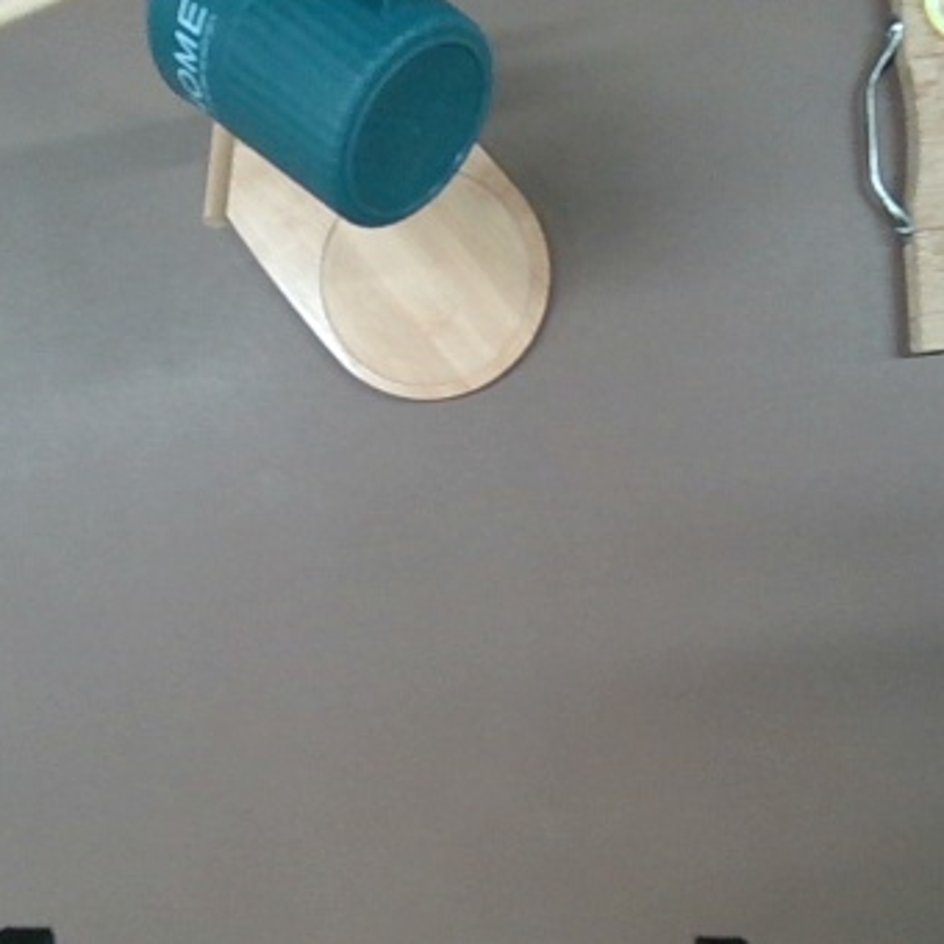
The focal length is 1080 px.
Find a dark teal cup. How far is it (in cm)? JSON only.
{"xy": [309, 40], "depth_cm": 33.4}
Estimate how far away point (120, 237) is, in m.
0.62
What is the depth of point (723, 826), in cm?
65.2
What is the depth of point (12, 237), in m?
0.62
